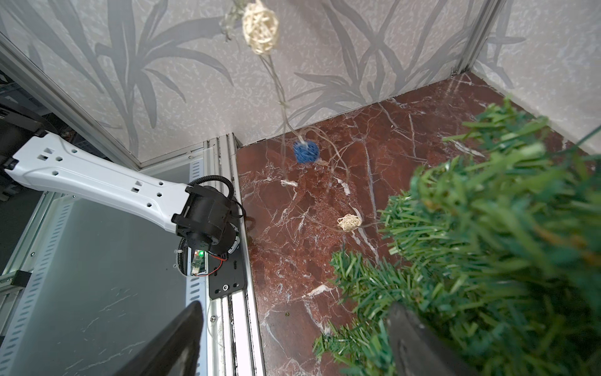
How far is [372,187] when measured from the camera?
459 millimetres

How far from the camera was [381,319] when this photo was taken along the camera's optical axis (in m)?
0.138

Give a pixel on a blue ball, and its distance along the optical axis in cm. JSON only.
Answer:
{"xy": [305, 152], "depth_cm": 53.4}

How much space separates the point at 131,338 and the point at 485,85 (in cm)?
96.9

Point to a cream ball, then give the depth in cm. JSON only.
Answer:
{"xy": [349, 222], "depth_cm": 42.6}

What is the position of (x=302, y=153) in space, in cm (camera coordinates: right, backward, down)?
(2.2, -53.4, -8.4)

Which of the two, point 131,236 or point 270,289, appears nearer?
point 270,289

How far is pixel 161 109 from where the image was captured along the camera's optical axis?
53.3 centimetres

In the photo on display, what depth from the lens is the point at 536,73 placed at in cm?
49.5

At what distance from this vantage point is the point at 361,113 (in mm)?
584

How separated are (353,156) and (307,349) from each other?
0.377 meters

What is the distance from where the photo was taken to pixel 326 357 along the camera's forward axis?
32.1 cm

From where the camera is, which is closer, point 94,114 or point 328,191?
point 328,191

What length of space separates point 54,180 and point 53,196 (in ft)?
1.732

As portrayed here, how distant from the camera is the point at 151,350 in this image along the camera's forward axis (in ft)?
0.217

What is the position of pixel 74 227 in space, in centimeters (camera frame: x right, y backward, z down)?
(-55.8, -53.7, 9.2)

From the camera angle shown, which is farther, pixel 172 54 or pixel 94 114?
pixel 94 114

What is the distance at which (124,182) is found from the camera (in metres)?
0.301

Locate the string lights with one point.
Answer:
[260,29]

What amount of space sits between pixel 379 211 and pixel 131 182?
43.1 centimetres
